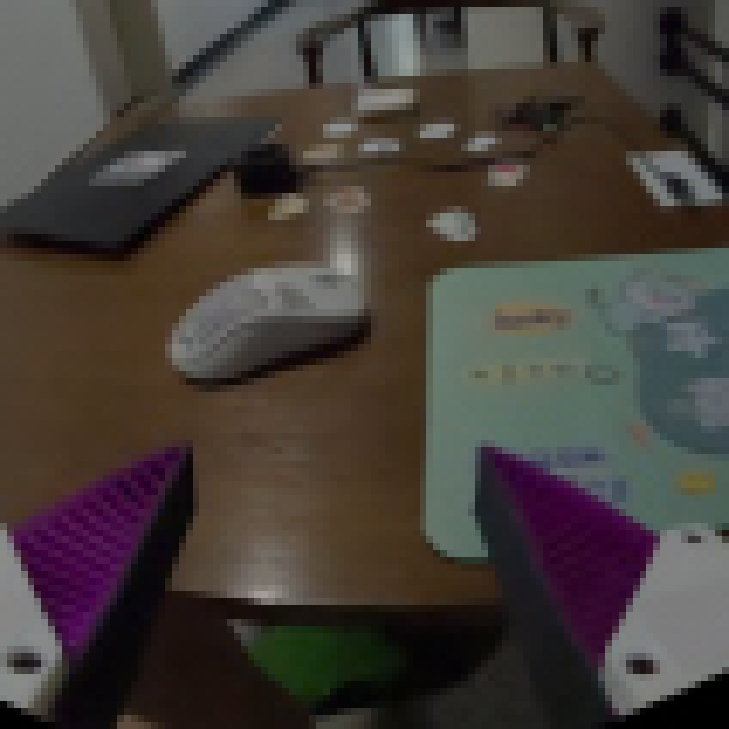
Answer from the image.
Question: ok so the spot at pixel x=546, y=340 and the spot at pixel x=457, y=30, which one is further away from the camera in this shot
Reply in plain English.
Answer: I'd go with the spot at pixel x=457, y=30.

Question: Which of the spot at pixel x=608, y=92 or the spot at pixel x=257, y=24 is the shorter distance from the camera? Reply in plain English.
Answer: Going with the spot at pixel x=608, y=92.

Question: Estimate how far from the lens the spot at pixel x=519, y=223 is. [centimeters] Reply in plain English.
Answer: Maybe 44.1 centimeters.

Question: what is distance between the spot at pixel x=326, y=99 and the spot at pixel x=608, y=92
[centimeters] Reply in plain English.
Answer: Best guess: 36.5 centimeters.

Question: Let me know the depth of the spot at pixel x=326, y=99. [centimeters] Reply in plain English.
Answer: Approximately 73.1 centimeters.

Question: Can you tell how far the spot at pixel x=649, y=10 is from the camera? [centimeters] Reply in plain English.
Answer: It's 129.4 centimeters away.

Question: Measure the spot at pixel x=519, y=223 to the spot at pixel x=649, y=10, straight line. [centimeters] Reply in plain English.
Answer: Roughly 136.0 centimeters.

